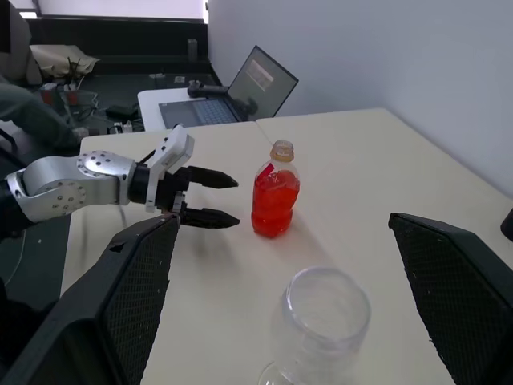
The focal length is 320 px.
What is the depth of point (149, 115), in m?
1.04
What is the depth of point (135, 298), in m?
0.07
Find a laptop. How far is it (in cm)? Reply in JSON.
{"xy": [262, 86], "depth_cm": 102.9}
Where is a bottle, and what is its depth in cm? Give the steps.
Position in the image: (276, 180)
Edge pixels: (254, 187), (298, 191)
Apparent size = √((298 - 254)² + (191 - 187)²) = 44 px
True size ≈ 6.1 cm
Distance = focal length × true size / apparent size = 320 × 6.1 / 44 = 44.4 cm
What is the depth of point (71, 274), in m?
0.41
